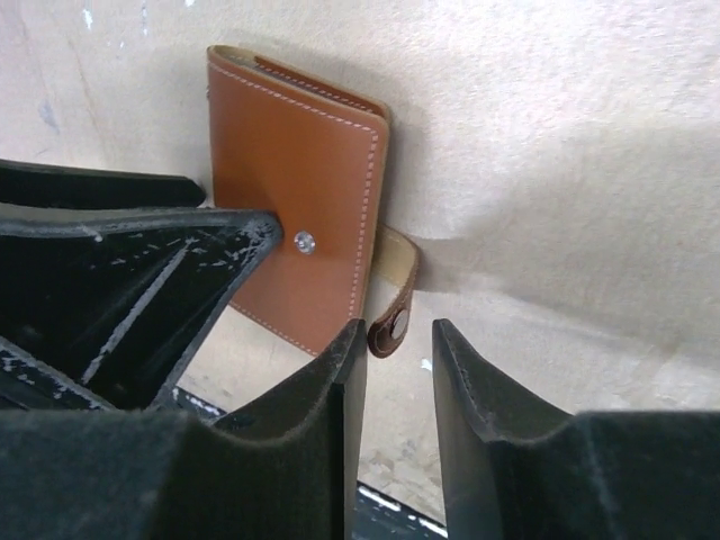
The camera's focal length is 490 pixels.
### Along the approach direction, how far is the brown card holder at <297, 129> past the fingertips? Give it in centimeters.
about 5.1 centimetres

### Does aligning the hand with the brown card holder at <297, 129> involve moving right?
no

